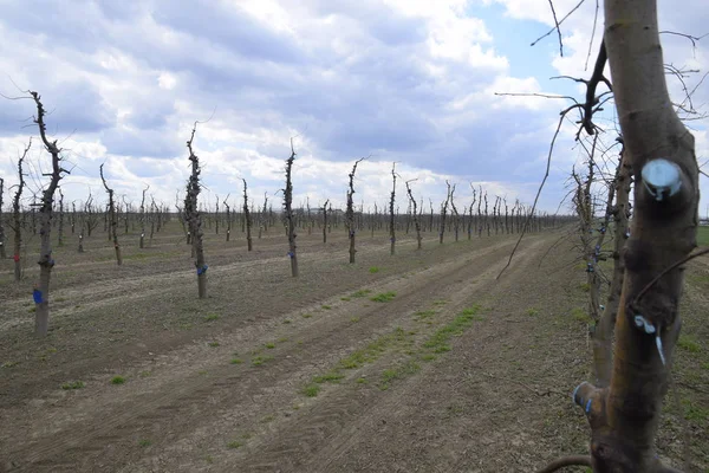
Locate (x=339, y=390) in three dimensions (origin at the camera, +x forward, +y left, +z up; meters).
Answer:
(6.68, 0.24, -2.48)

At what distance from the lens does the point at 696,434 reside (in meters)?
4.73

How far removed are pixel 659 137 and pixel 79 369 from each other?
914 cm

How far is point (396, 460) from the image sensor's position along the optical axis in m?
4.66

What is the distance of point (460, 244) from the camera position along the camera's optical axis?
133ft

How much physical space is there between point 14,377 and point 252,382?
4168 mm

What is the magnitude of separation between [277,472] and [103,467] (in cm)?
200

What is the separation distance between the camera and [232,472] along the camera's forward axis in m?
4.59

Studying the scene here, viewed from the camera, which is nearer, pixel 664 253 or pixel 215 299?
pixel 664 253

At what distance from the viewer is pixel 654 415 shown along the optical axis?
3.86 feet

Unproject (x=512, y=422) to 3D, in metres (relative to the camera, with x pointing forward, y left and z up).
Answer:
(5.34, -2.03, -2.39)

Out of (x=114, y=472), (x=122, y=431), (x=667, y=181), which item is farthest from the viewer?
(x=122, y=431)

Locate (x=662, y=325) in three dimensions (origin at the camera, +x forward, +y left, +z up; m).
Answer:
(1.08, -0.80, -0.23)

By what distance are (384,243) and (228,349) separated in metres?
35.4

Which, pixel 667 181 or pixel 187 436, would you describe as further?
pixel 187 436

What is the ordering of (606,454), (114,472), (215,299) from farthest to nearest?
(215,299) → (114,472) → (606,454)

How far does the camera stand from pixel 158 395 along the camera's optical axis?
6562 millimetres

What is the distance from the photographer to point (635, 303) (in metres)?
1.08

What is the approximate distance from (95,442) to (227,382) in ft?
7.09

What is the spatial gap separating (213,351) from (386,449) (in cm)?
510

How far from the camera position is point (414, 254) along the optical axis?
97.5ft

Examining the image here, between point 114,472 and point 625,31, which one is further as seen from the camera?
point 114,472

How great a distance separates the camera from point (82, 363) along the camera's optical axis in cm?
788
